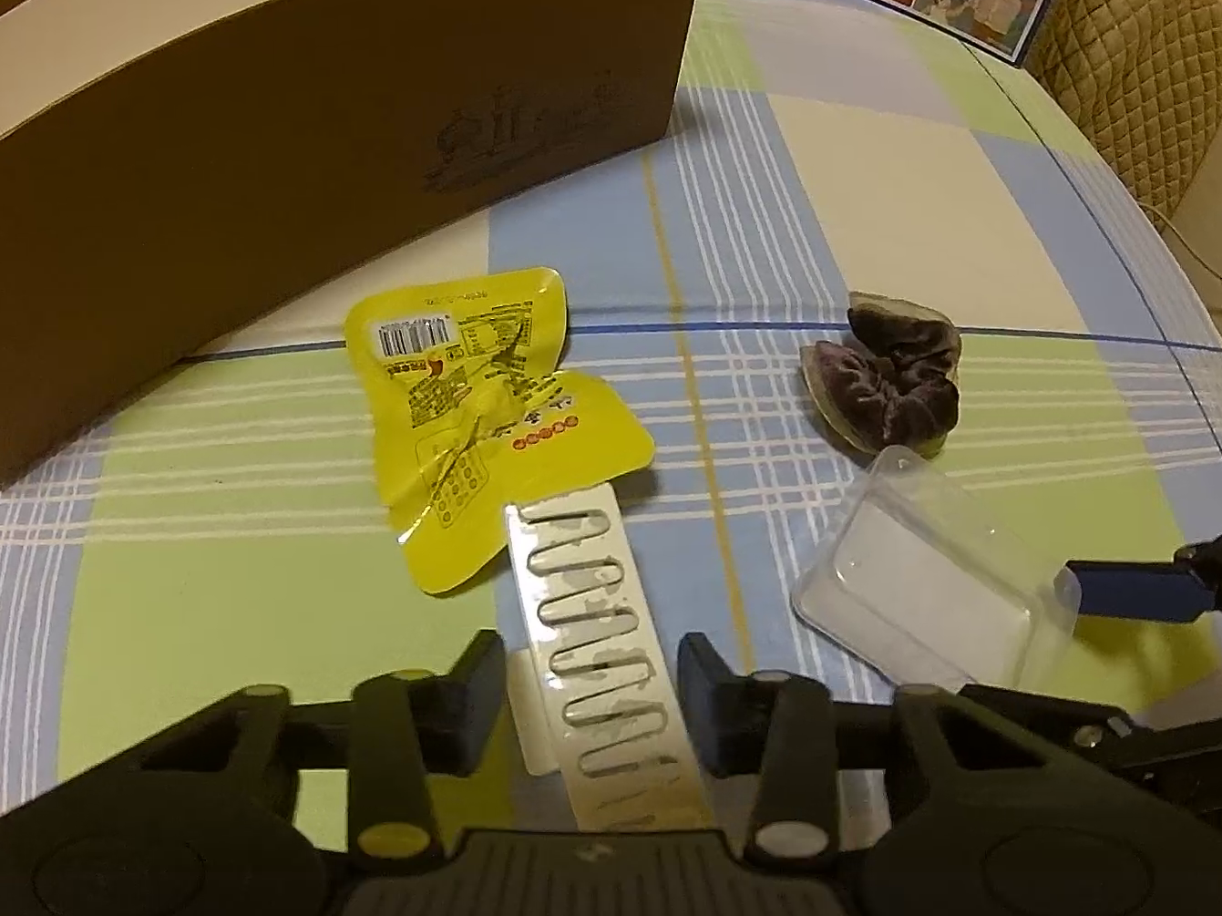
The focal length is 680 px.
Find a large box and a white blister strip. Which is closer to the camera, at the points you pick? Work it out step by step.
Large box: pixel (230, 106), depth ≈ 15.6 cm
White blister strip: pixel (620, 739), depth ≈ 13.5 cm
Comparison: 13.5 < 15.6
Closer: white blister strip
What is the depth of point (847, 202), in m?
0.291
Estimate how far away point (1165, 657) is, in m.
0.193
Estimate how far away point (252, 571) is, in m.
0.189
